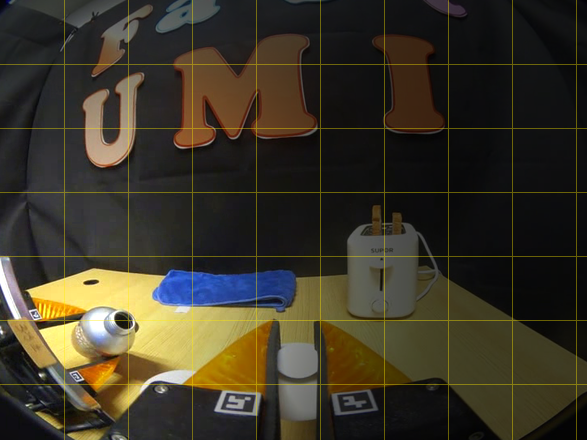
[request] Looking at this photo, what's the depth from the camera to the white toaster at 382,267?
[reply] The distance from the camera to the white toaster at 382,267 is 373 mm.
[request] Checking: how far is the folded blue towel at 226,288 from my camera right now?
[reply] The distance between the lens and the folded blue towel at 226,288 is 554 mm.
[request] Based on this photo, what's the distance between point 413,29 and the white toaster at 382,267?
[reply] The estimated distance from the white toaster at 382,267 to point 413,29 is 647 mm.
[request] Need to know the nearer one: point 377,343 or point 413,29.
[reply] Comparing point 377,343 with point 413,29, the nearer to the camera is point 377,343.
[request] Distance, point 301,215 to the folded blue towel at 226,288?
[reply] Going straight from point 301,215 to the folded blue towel at 226,288 covers 257 mm.
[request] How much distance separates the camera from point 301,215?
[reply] The z-distance from the camera to point 301,215 is 599 mm.
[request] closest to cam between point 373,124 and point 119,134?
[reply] Weighing point 373,124 against point 119,134 for camera distance, the nearer is point 373,124.
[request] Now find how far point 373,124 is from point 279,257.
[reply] The direct distance between point 279,257 and point 373,124 works out to 422 mm.
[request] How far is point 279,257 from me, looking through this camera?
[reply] The scene depth at point 279,257 is 634 mm.
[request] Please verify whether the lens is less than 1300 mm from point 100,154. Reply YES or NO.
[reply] YES
